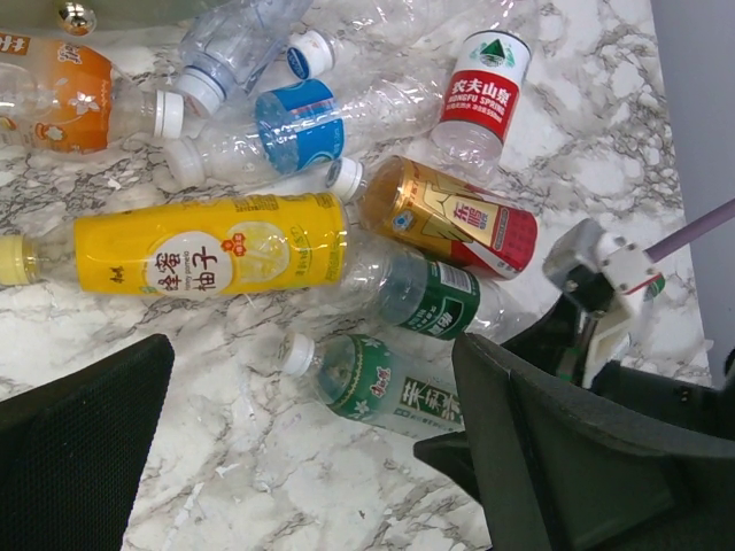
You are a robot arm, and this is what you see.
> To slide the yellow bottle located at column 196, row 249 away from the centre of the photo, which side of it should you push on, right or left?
right
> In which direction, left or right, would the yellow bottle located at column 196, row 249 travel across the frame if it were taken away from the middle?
left
